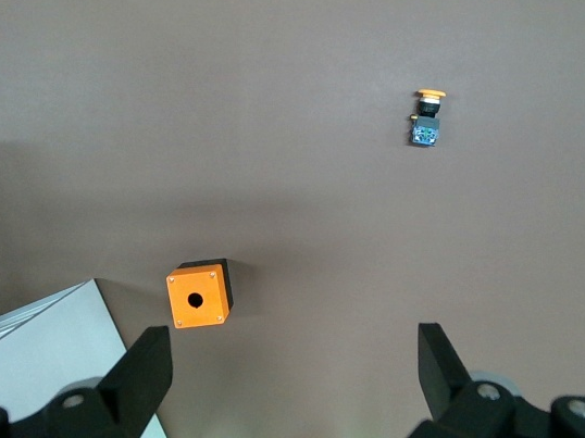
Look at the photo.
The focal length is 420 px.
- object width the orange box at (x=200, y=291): 87 millimetres
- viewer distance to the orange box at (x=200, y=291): 590 millimetres
